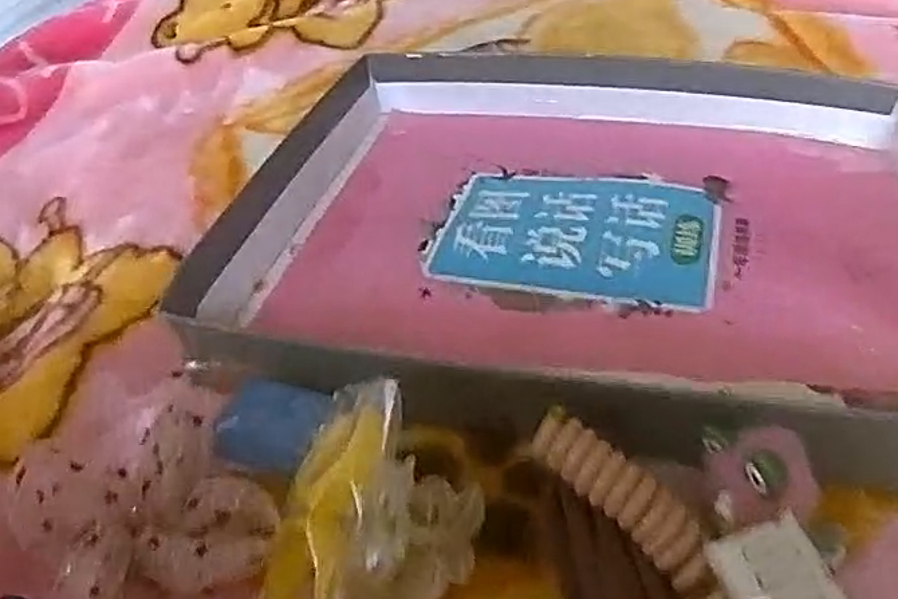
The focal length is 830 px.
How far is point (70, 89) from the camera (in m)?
0.565
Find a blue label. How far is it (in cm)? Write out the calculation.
Pixel: (618, 240)
Opposite edges: (444, 226), (714, 249)
Span in pixels = sqrt((714 - 444)**2 + (249 - 226)**2) = 271 px
Physical span ~ 12.3 cm
Distance = focal length * physical span / span in pixels = 830 * 12.3 / 271 = 37.7 cm
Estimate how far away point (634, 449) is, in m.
0.264
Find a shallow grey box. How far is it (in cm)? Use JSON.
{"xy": [857, 446], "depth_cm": 22.9}
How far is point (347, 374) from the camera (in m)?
0.291
